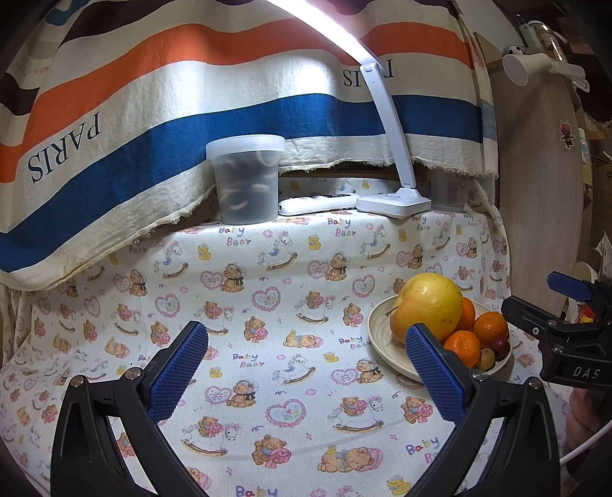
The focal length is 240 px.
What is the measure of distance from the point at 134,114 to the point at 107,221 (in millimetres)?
124

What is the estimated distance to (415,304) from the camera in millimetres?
217

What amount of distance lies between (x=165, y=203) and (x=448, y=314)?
1.069 feet

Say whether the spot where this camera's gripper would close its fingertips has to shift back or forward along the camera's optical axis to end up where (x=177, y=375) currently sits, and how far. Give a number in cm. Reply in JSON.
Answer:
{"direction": "back", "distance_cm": 6.0}

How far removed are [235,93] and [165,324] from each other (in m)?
0.343

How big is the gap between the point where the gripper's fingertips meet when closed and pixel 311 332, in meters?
0.179

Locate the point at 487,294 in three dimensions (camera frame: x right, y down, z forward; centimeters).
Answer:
(36.2, 7.8, 35.9)

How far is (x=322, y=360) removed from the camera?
9.80 inches

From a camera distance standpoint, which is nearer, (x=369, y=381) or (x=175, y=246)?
(x=369, y=381)

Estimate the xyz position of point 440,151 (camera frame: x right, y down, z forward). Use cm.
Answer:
(20.6, -15.7, 28.8)

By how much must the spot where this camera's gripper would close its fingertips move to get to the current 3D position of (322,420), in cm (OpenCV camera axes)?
(1.6, 11.0, 3.7)

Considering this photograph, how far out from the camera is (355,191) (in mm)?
405

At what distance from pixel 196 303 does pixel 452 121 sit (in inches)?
17.42

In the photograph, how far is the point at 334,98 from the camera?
11.66 inches

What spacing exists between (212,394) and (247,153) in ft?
0.867

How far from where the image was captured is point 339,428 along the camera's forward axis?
158 mm

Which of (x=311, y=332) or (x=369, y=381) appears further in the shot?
(x=311, y=332)

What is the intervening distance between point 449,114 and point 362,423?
0.402m

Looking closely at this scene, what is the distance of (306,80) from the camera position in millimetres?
261

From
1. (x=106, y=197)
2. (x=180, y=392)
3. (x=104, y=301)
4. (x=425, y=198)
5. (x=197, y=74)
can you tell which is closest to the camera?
(x=180, y=392)

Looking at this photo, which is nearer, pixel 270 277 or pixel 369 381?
pixel 369 381

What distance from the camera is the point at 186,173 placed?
0.238m

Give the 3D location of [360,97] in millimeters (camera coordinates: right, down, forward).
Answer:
(100, -281, 343)

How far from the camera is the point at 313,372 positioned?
0.231m

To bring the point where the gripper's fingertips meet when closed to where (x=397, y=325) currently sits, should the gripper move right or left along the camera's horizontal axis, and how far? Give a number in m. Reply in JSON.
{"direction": "right", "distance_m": 0.100}

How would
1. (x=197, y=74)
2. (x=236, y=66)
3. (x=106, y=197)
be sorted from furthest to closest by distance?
(x=236, y=66), (x=197, y=74), (x=106, y=197)

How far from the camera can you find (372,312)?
0.293 m
